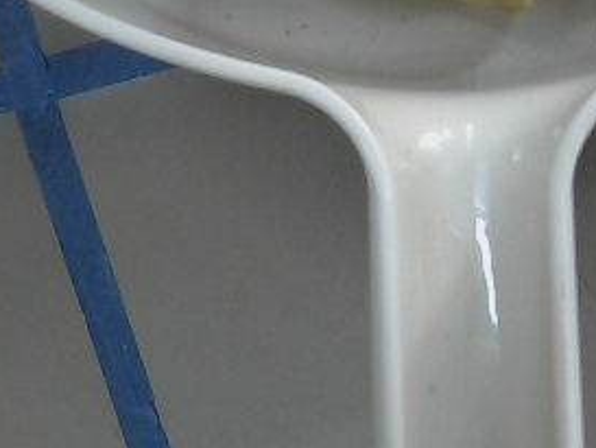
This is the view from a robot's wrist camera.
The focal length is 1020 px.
What depth would a depth sensor at the camera report for point (583,344), in inches?

9.1 inches

Is distance camera to point (201,119) smaller than 5 inches?

no

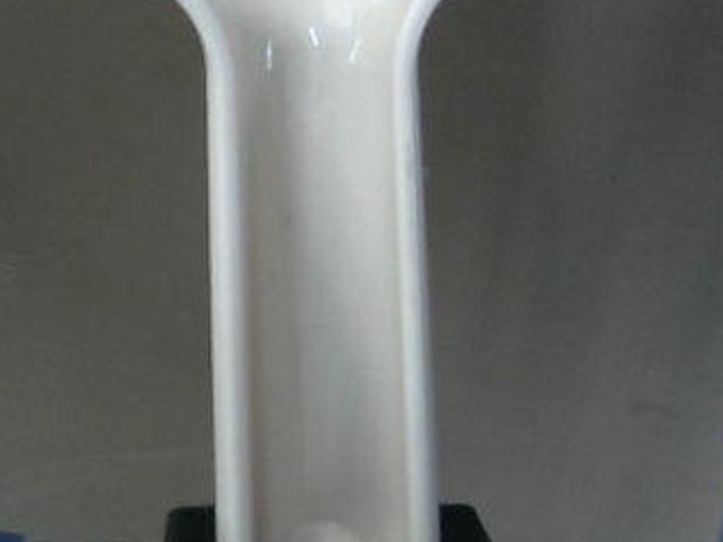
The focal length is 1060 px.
What depth would a depth sensor at the camera report for point (40,60), in inches?

9.9 inches

Is distance camera to point (417,271) smaller than 10 inches?

yes

